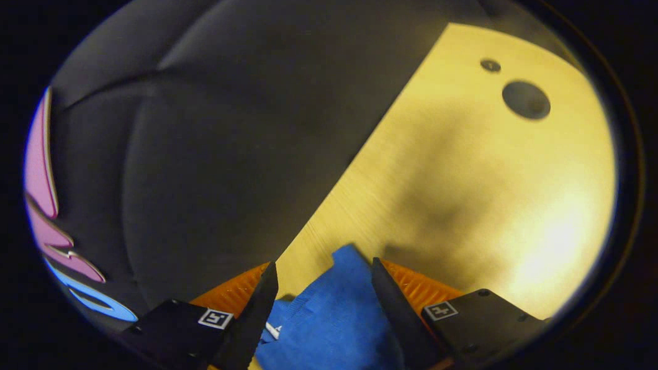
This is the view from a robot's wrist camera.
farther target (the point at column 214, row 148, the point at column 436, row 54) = the point at column 436, row 54
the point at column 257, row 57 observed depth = 11.6 cm
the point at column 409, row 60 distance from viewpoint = 20.4 cm
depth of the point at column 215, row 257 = 23.8 cm
